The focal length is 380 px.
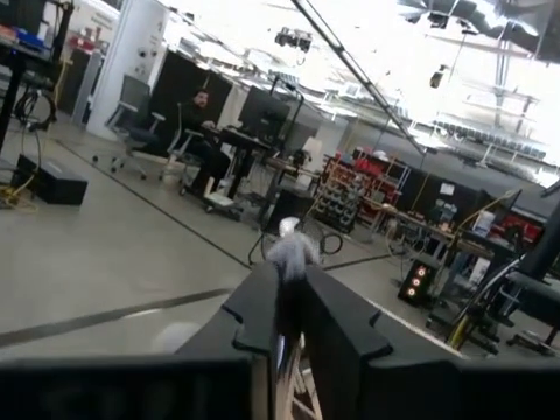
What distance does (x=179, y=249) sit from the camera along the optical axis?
2.766 m

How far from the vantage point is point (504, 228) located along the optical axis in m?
3.617

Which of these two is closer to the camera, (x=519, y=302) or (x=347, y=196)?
(x=519, y=302)

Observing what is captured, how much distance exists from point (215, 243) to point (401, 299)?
2.008 meters

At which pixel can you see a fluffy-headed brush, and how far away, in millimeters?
(291, 247), 106 millimeters

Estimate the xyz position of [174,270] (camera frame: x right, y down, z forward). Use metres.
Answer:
(-0.691, 0.391, 2.424)

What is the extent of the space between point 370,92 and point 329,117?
0.624 m

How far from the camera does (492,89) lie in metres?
4.738

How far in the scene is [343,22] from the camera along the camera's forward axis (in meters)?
5.088

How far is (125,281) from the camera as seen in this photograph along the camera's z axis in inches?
80.54

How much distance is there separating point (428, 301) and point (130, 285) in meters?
2.994

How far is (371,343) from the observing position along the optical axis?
64mm

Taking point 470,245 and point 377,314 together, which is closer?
point 377,314

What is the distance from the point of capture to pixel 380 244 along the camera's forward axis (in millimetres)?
5488

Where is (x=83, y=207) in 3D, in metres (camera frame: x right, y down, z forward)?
(-1.488, -0.022, 2.768)

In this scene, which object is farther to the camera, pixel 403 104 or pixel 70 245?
pixel 403 104

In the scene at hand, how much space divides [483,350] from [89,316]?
3.082m

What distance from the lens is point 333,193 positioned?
16.794ft
